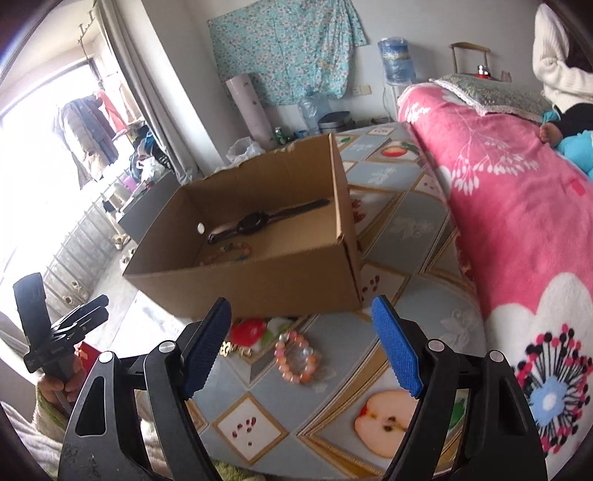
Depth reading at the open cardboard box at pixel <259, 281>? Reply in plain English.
Looking through the camera, the open cardboard box at pixel <259, 281> is about 18.4cm away.
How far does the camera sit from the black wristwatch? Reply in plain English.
In this image, the depth of the black wristwatch is roughly 35.3cm.
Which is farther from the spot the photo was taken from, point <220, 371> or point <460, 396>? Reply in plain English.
Of the two, point <220, 371> and point <460, 396>, the farther is point <220, 371>.
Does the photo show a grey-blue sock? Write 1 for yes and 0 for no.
0
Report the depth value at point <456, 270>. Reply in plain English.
Relative to the camera, point <456, 270> sits at a depth of 19.7cm.
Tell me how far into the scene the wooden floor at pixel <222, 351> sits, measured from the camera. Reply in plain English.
I don't see the wooden floor anywhere in the frame.
